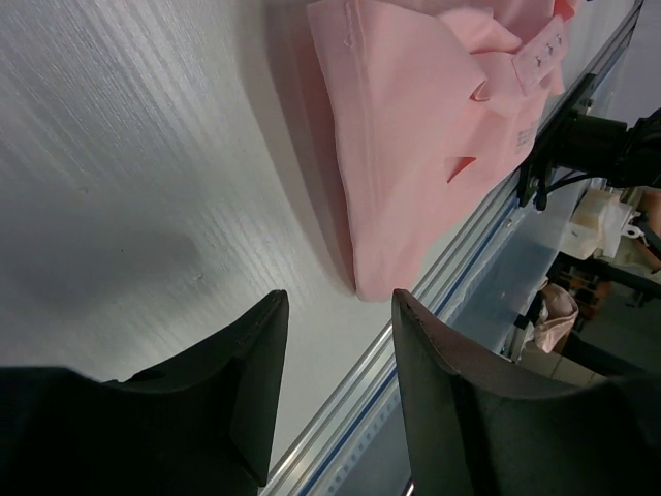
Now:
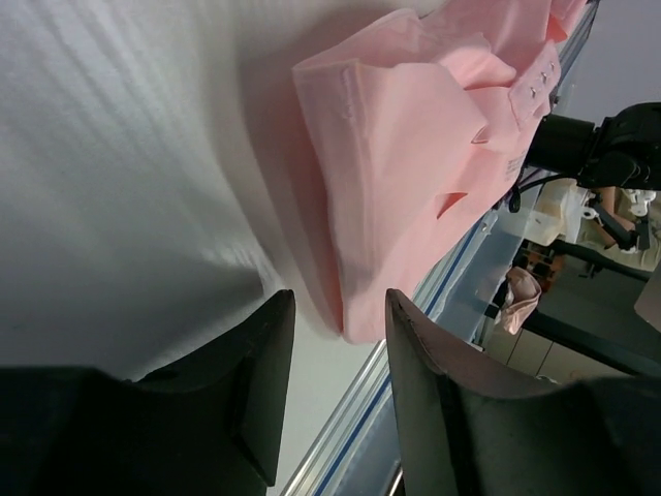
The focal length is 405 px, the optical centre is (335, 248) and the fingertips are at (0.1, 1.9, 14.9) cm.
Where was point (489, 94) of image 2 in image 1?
[491, 56]
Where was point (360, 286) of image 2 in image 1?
[366, 232]
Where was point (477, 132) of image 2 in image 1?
[477, 87]
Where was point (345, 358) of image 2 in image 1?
[358, 316]
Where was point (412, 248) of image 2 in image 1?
[420, 206]
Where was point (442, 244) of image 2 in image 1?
[453, 210]
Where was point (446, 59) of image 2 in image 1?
[447, 16]
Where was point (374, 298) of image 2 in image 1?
[381, 245]
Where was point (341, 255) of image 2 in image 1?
[348, 192]
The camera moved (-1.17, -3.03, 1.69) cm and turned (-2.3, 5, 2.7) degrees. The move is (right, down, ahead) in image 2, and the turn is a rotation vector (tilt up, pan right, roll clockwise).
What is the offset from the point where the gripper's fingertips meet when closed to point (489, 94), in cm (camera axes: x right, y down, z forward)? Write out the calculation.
In image 1: (491, 56)
Lens distortion: small
With the camera's turn undone = (491, 56) rotated by (2.3, -5, -2.7) degrees = (445, 35)
Shift in y = 35 - 94 = -59 px
Pixels from centre = 35 - 248 = -213 px
Depth = (focal length * move down - pixels from centre * move ahead) / shift = (405 * (-3.03) - (-213) * 1.69) / (-59) = (-1227.15 - (-359.97)) / (-59) = -867.18 / (-59) = 14.7 cm
Right of the camera = (x - centre x) * depth / focal length = (489 - 335) * 14.7 / 405 = 5.6 cm
Down from the camera = (y - centre y) * depth / focal length = (94 - 248) * 14.7 / 405 = -5.6 cm
Offset = (right, down, depth) - fingertips = (5.6, -5.6, 14.7) - (0.1, 1.9, 14.9) = (5.5, -7.5, -0.2) cm
If I closed now, would that point be between the fingertips? no
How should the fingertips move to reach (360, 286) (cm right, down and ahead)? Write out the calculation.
In image 1: (366, 232)
Lens distortion: small
With the camera's turn undone = (366, 232) rotated by (2.3, -5, -2.7) degrees = (329, 215)
Shift in y = 215 - 286 = -71 px
Pixels from centre = 215 - 248 = -33 px
Depth = (focal length * move down - pixels from centre * move ahead) / shift = (405 * (-3.03) - (-33) * 1.69) / (-71) = (-1227.15 - (-55.77)) / (-71) = -1171.38 / (-71) = 16.5 cm
Right of the camera = (x - centre x) * depth / focal length = (360 - 335) * 16.5 / 405 = 1.0 cm
Down from the camera = (y - centre y) * depth / focal length = (286 - 248) * 16.5 / 405 = 1.5 cm
Offset = (right, down, depth) - fingertips = (1.0, 1.5, 16.5) - (0.1, 1.9, 14.9) = (0.9, -0.4, 1.6) cm
If I closed now, would that point be between the fingertips? maybe
